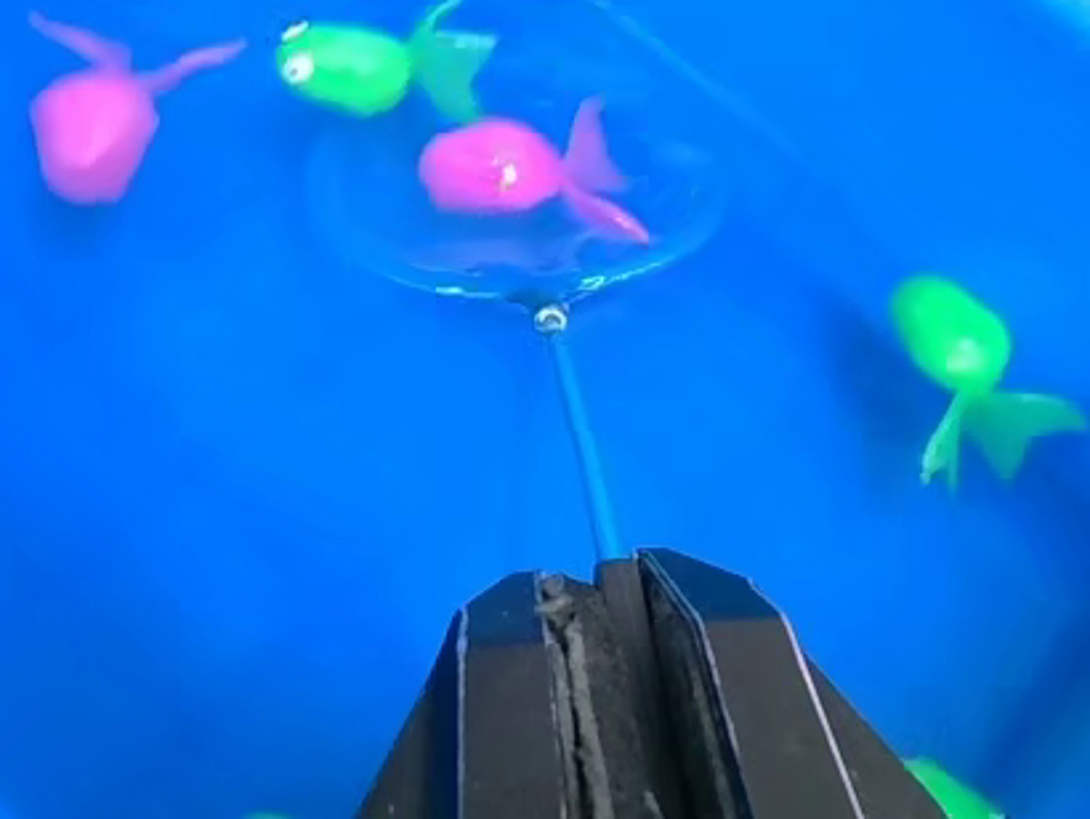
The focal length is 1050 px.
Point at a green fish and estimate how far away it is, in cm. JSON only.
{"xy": [357, 59], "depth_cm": 18.6}
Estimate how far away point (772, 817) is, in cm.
6.1
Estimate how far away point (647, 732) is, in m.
0.073
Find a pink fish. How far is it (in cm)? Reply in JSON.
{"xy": [509, 168], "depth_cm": 18.2}
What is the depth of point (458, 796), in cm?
6.3
